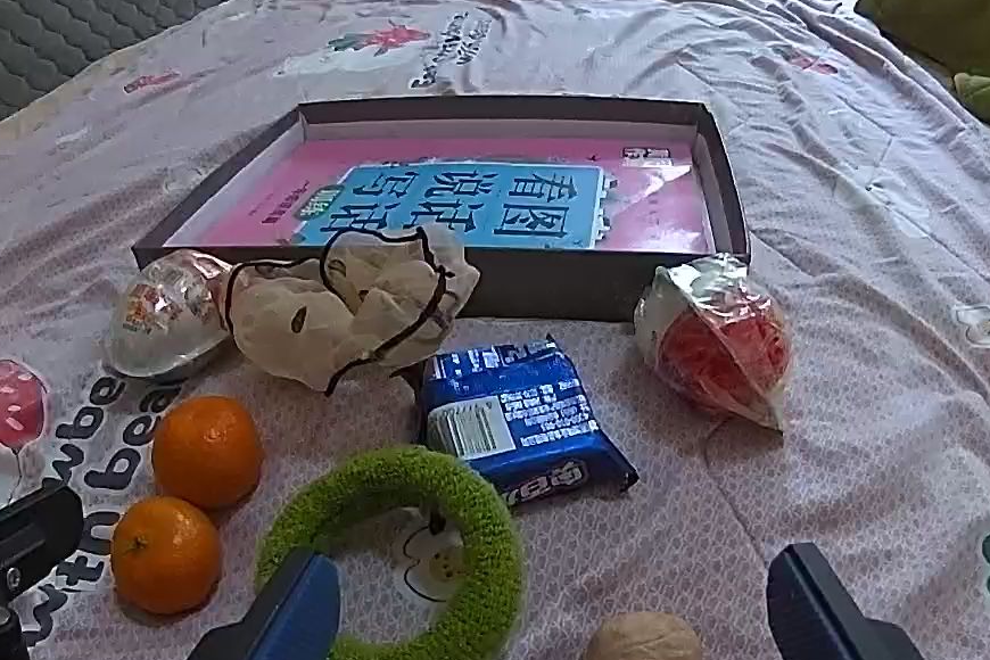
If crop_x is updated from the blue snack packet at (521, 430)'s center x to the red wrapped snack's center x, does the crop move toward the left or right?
right
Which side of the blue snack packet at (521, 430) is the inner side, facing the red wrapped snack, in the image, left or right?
right
